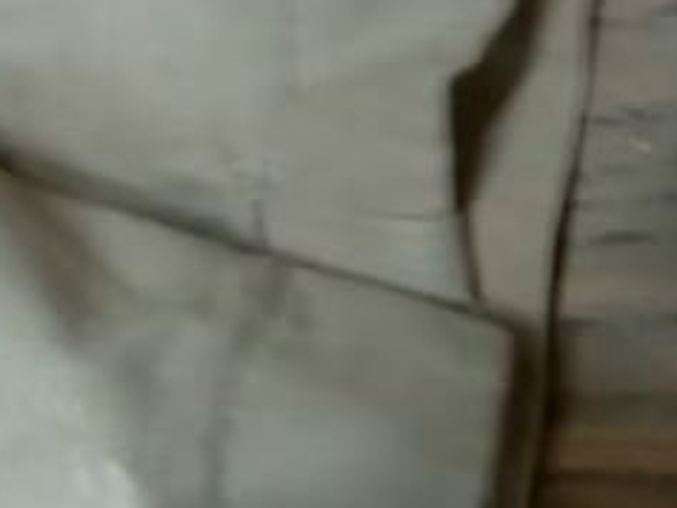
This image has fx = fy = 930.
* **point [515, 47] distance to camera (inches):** 4.1
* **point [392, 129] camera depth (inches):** 4.1
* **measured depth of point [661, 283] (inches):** 4.0
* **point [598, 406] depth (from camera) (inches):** 4.1
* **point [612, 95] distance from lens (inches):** 4.0
